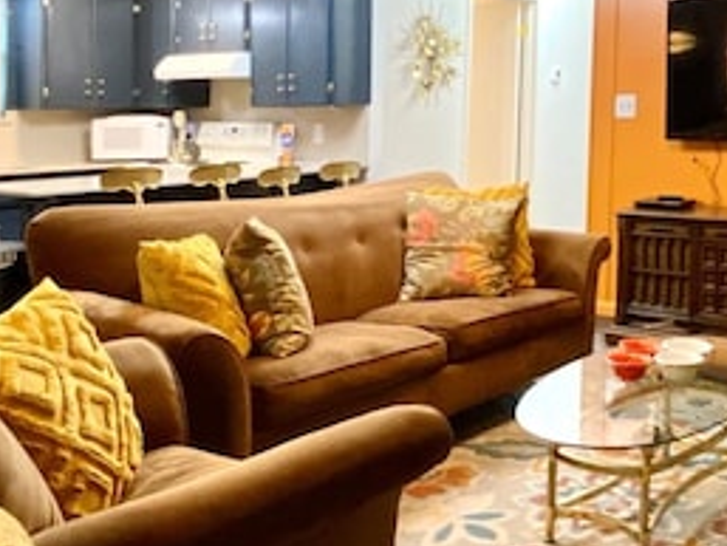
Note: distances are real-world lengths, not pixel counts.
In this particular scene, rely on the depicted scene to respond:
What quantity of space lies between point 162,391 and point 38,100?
5.34 meters

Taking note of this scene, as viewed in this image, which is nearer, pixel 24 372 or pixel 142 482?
pixel 24 372

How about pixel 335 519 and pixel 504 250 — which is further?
pixel 504 250

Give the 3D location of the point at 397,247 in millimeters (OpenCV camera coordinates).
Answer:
(144, -110, 4403)

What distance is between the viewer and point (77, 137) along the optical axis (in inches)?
309

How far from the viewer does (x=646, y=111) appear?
5962 mm

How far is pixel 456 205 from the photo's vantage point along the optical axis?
4.44m

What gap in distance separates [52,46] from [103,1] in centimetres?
56

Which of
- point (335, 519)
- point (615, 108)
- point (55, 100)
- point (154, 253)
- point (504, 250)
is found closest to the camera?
point (335, 519)

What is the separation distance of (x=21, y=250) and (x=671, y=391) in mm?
2877

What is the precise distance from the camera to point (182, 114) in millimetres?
7907

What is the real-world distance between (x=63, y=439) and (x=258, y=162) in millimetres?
5619

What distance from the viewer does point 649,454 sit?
114 inches

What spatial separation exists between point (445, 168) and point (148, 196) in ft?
6.81

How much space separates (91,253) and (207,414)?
90 cm

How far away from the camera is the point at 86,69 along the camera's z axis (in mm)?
7581

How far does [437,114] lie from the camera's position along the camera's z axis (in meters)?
7.18

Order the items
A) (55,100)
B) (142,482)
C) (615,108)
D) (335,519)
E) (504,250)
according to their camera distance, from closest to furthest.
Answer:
(335,519)
(142,482)
(504,250)
(615,108)
(55,100)

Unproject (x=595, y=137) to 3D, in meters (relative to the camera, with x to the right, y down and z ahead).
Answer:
(1.38, -0.81, 6.16)

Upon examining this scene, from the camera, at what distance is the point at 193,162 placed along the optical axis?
25.2ft

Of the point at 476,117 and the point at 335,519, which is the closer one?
the point at 335,519

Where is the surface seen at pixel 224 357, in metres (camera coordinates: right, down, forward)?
(-0.38, 0.23, 2.86)

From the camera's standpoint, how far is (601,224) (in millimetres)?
6185
